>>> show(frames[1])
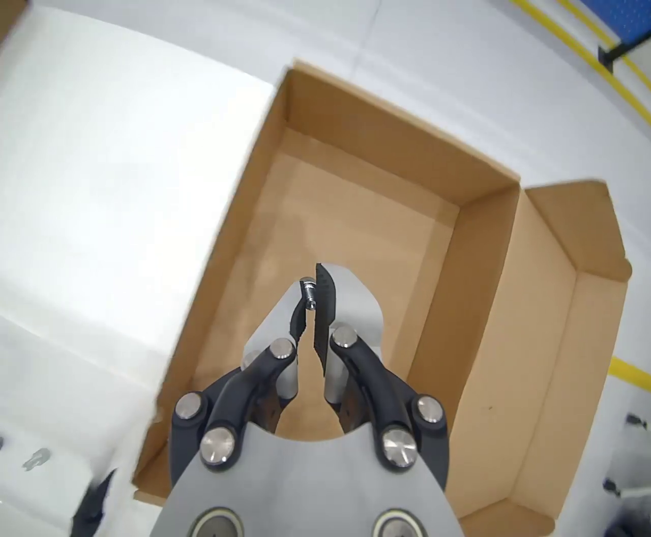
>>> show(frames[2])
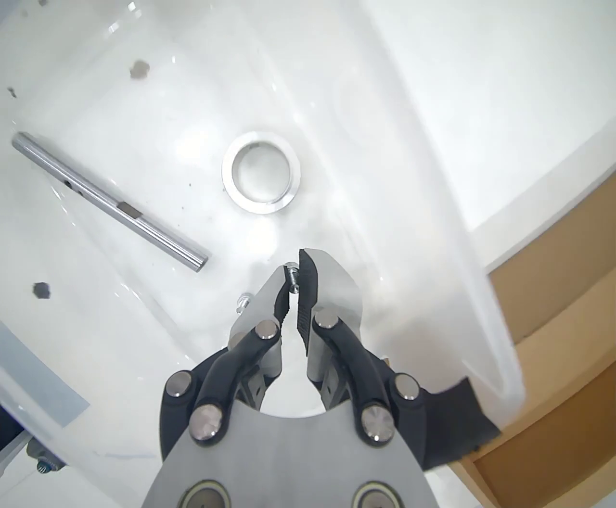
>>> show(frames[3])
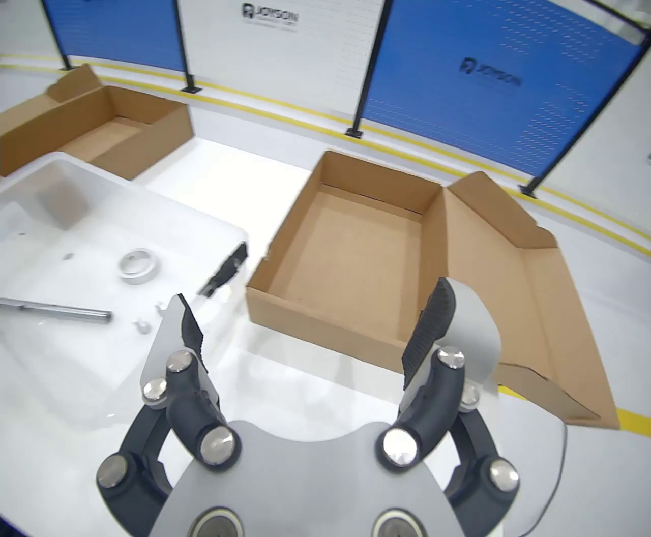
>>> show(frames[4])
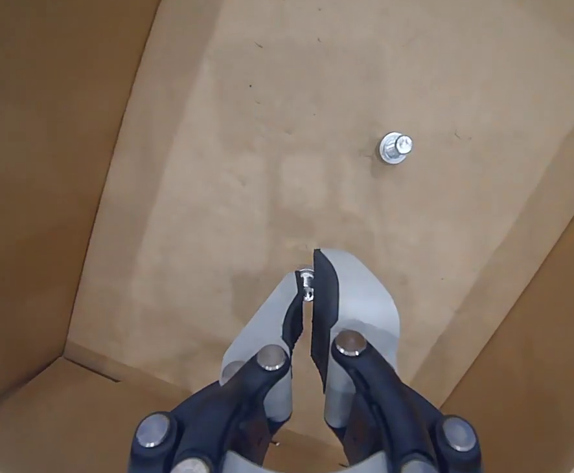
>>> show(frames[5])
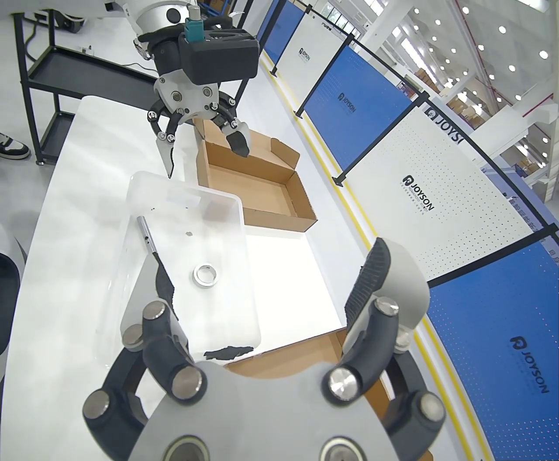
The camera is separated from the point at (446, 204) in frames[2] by 17.6 centimetres.
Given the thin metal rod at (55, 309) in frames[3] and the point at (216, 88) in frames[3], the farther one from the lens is the point at (216, 88) in frames[3].
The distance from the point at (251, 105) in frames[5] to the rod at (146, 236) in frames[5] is 239.2 centimetres.
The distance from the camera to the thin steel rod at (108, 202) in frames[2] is 15.9 centimetres.
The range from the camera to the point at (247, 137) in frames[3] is 174.3 centimetres.
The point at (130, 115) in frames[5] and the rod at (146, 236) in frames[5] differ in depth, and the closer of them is the rod at (146, 236) in frames[5].
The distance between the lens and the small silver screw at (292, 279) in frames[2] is 12.2 centimetres.
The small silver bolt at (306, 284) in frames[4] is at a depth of 12.1 centimetres.
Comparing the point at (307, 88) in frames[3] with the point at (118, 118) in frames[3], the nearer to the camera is the point at (118, 118) in frames[3].
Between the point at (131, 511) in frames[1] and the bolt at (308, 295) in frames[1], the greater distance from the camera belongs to the point at (131, 511) in frames[1].
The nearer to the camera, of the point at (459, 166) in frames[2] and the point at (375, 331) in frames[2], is the point at (459, 166) in frames[2].
